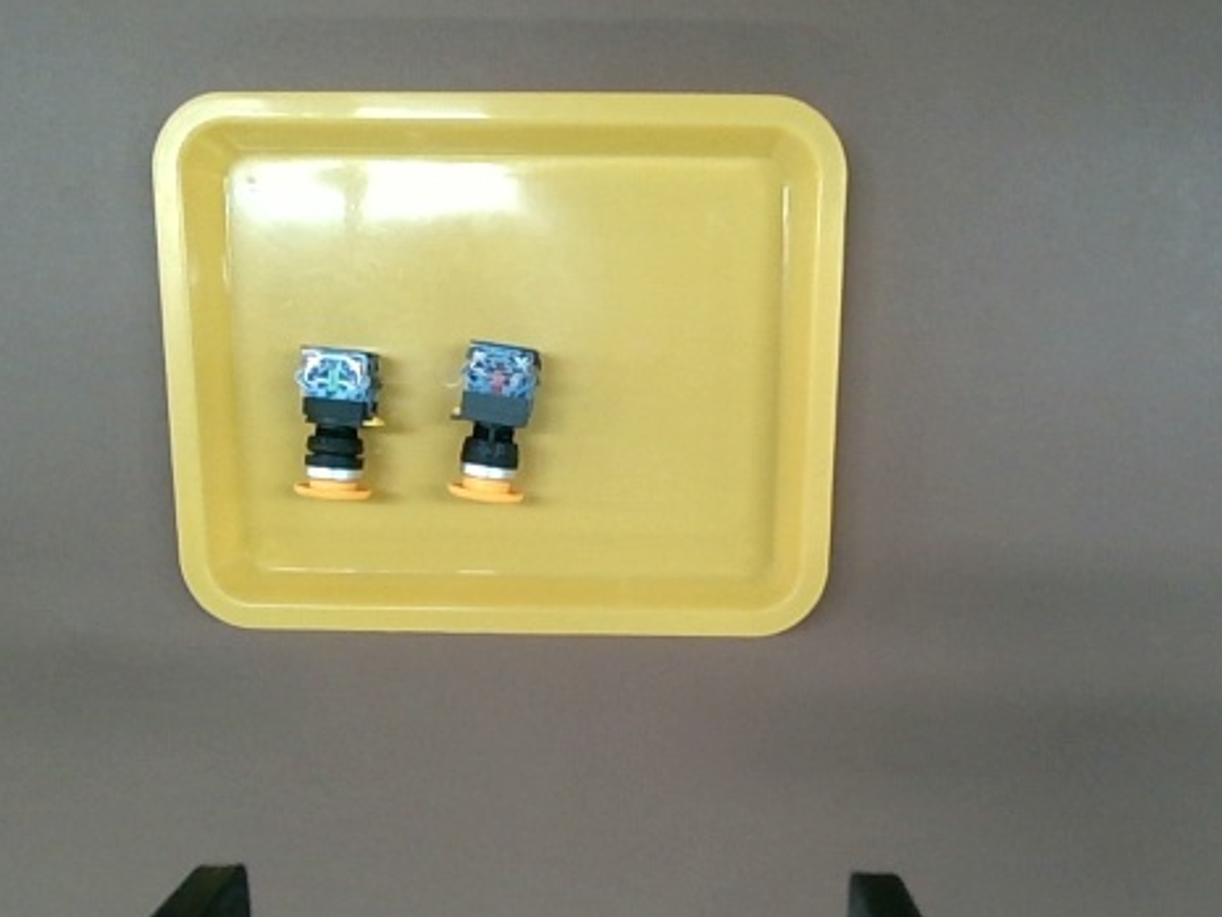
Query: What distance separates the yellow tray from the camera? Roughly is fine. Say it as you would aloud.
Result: Fifty-one centimetres.
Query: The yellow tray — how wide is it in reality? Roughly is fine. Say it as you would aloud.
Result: Thirty-three centimetres.
